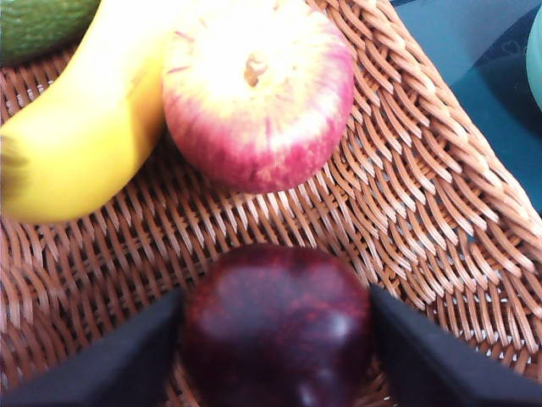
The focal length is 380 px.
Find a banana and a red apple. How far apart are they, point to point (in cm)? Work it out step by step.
Banana: pixel (85, 136), depth ~ 11.9 cm
Red apple: pixel (258, 94), depth ~ 12.1 cm
Difference in the image plane ~ 5.5 cm
Depth difference = 12.1 - 11.9 = 0.2 cm
Total distance = sqrt(difference in the image plane**2 + depth difference**2) = sqrt(5.5**2 + 0.2**2) = 5.5 cm
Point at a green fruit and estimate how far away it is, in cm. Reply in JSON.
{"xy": [42, 20], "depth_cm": 15.8}
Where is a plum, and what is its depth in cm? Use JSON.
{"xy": [275, 326], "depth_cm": 9.9}
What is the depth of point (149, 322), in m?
0.10
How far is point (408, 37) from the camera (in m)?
0.15
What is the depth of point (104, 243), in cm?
16.9
